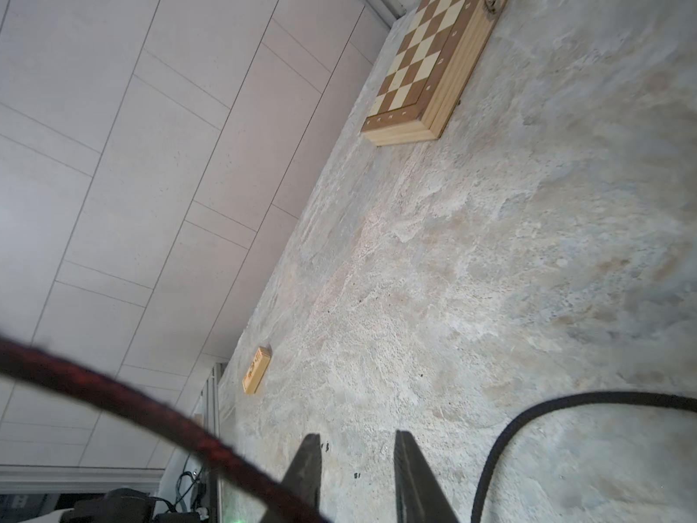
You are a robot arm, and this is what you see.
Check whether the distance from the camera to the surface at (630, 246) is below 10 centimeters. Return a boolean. False
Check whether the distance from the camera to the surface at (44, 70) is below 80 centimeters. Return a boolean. True
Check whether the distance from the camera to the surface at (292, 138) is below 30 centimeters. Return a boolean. False
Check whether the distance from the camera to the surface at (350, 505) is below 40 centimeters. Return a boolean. True
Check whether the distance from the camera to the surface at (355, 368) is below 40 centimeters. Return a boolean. True
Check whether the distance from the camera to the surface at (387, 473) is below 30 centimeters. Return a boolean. True
